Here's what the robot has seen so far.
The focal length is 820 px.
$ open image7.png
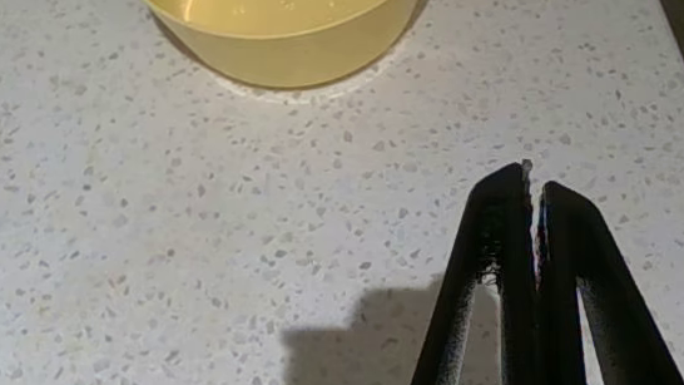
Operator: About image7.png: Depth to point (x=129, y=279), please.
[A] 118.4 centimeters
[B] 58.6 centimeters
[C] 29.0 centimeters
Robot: [C] 29.0 centimeters
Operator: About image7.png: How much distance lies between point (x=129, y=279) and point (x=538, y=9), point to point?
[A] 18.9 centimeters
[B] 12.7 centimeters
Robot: [A] 18.9 centimeters
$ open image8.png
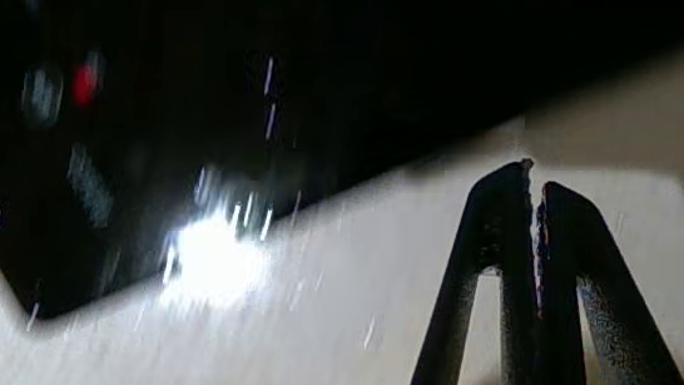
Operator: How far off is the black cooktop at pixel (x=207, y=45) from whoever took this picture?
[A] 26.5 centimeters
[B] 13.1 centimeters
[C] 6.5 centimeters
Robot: [A] 26.5 centimeters
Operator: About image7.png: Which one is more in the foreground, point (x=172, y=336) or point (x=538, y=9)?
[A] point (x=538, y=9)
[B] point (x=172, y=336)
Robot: [B] point (x=172, y=336)
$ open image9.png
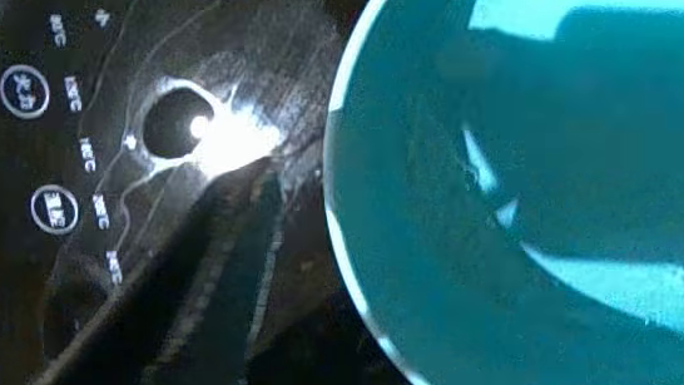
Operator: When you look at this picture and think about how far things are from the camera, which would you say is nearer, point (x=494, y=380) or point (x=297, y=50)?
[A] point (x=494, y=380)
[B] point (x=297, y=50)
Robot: [A] point (x=494, y=380)
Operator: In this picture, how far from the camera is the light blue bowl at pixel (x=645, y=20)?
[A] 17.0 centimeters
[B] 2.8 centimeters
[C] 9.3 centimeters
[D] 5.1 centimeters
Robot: [A] 17.0 centimeters
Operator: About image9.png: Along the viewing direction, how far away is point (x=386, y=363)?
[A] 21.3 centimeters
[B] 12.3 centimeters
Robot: [A] 21.3 centimeters
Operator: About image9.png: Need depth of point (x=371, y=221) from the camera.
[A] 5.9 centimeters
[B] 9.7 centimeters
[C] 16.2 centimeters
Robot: [C] 16.2 centimeters
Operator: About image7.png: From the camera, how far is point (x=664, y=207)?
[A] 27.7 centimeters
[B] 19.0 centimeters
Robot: [A] 27.7 centimeters
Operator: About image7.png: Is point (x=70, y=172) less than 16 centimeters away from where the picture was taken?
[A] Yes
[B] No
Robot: [B] No
